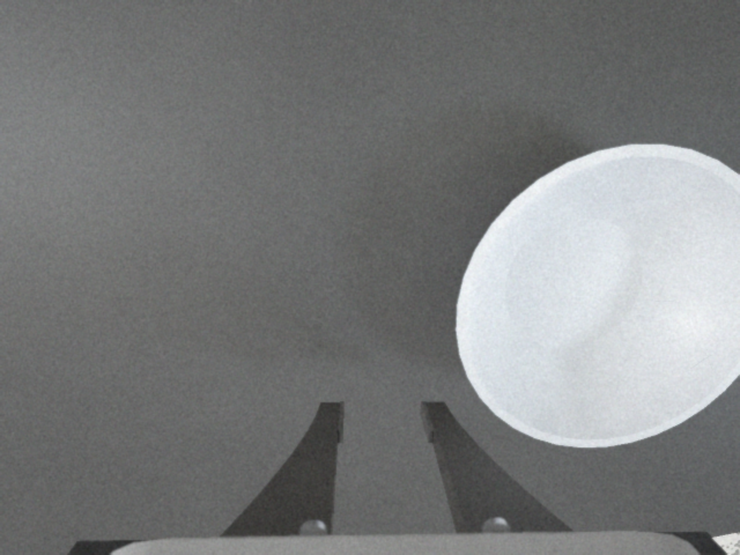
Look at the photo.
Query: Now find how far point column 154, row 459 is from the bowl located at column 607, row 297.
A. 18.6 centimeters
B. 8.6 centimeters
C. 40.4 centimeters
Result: A
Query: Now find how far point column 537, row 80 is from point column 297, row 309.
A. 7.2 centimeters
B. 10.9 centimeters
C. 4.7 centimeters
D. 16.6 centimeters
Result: B
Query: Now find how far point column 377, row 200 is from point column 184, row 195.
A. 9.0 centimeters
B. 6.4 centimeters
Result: B
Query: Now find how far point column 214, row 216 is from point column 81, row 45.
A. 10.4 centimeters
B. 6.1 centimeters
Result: B
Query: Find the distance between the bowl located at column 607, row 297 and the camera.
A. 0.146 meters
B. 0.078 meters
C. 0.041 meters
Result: A
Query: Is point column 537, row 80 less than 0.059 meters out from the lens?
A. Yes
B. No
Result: B
